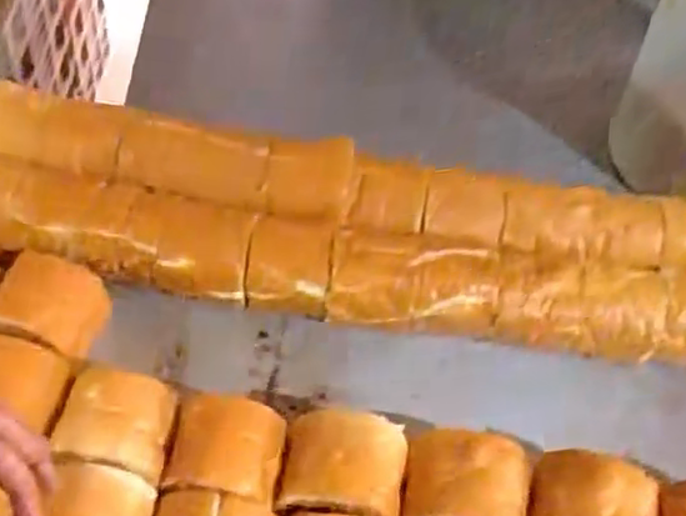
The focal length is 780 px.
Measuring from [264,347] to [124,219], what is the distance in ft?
0.529

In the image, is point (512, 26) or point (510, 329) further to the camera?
point (512, 26)

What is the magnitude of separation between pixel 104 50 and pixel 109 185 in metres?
1.688

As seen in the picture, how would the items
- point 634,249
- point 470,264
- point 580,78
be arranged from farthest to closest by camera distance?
point 580,78 → point 634,249 → point 470,264

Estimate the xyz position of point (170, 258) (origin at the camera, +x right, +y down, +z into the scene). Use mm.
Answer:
(-143, 0, 639)

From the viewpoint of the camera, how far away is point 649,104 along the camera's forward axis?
850 mm

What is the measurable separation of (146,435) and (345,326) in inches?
8.66

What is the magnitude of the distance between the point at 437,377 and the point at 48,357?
32.1 cm

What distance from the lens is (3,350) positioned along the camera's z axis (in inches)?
22.16

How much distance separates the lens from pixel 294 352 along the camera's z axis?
659mm

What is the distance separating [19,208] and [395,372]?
350mm

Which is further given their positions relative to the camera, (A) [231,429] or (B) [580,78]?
(B) [580,78]

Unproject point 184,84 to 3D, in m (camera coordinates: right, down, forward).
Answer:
(-0.237, -0.256, 1.161)

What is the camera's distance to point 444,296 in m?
0.652

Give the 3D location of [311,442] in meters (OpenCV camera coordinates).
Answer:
(-0.022, 0.126, 0.528)

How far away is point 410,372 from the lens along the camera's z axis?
2.198 feet

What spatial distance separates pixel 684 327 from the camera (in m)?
0.674

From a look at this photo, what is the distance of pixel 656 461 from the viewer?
2.187 feet

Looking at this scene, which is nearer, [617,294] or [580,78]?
[617,294]

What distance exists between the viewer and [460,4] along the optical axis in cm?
108.1

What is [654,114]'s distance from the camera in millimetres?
849

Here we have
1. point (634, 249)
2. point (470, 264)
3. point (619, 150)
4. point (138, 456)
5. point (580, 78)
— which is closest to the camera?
point (138, 456)

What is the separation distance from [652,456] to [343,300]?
288 millimetres
